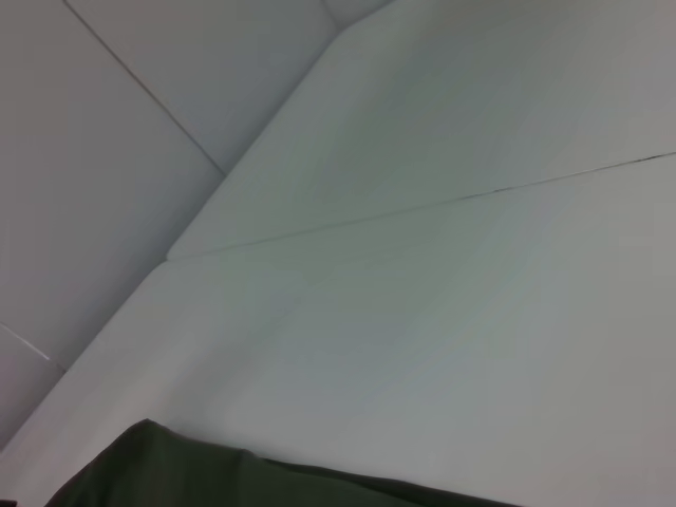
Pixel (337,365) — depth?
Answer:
Approximately 18.5 in.
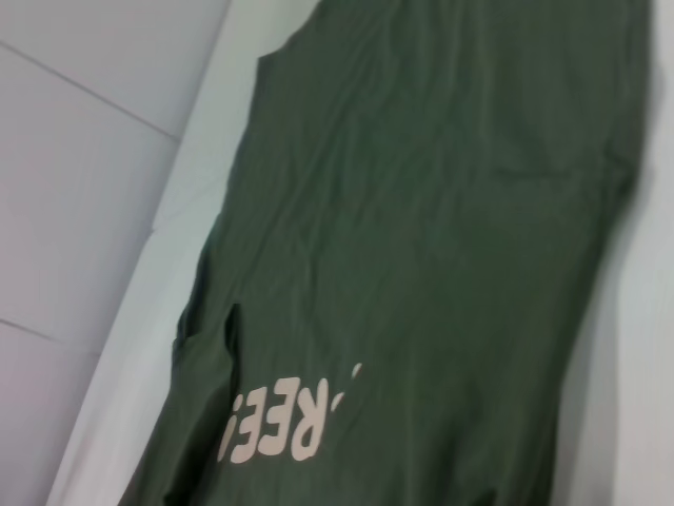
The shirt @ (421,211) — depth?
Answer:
Approximately 15.6 in.
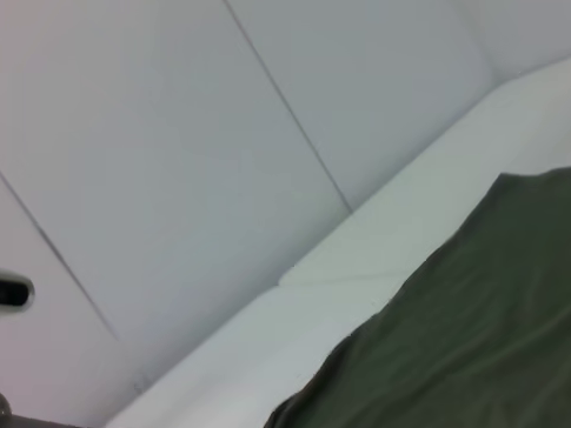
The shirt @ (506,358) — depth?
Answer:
Approximately 18.3 in.
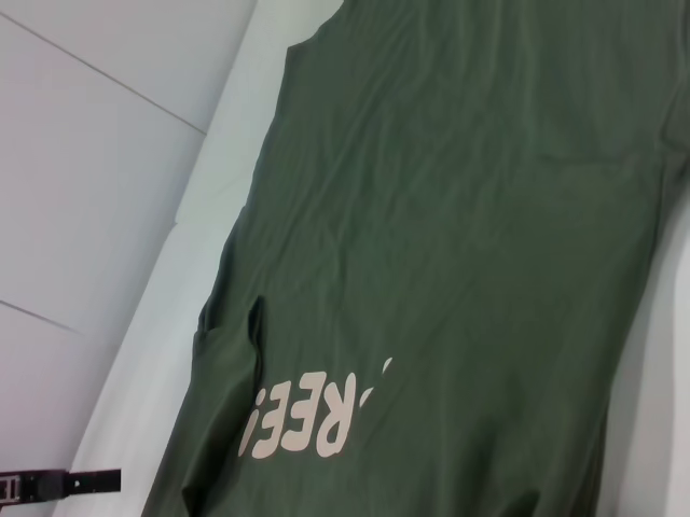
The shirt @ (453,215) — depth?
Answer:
Approximately 15.2 in.
